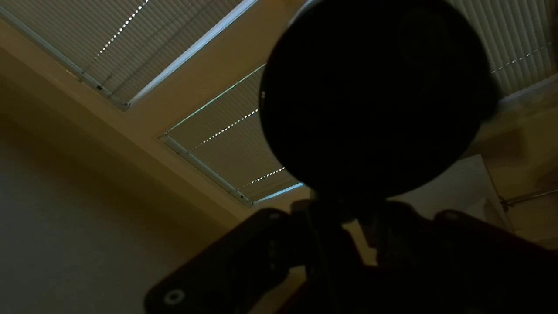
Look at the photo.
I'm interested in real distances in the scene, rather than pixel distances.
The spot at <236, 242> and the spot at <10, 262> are 0.867 m apart.
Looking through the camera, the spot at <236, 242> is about 0.103 m away.
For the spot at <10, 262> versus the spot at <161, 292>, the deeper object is the spot at <10, 262>.
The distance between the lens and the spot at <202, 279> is 0.087 m.
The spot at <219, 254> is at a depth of 0.097 m.
